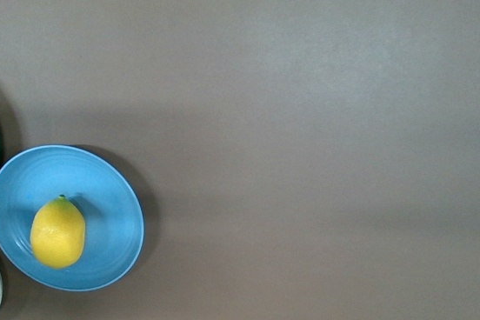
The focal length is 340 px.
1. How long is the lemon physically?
Approximately 86 millimeters
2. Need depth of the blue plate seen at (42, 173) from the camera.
Approximately 418 millimeters
